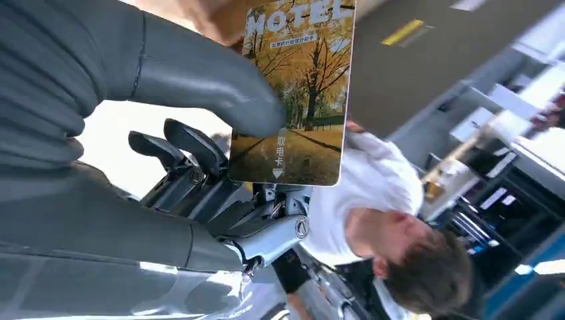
**Now find how far the spot at pixel (354, 97) is from the spot at pixel (416, 117). I need it in m.**
I'd say 0.093 m.

**What is the distance between the camera and the spot at pixel (465, 141)? I need it in m.**
About 2.501 m from the camera.

**How far does the spot at pixel (416, 117) lie from the point of view of this shot? I need it in m.**
Roughly 0.344 m.

**What depth would a depth sensor at the camera report for the spot at pixel (354, 97)? I need it in m.**
The camera is 0.404 m from the spot at pixel (354, 97).

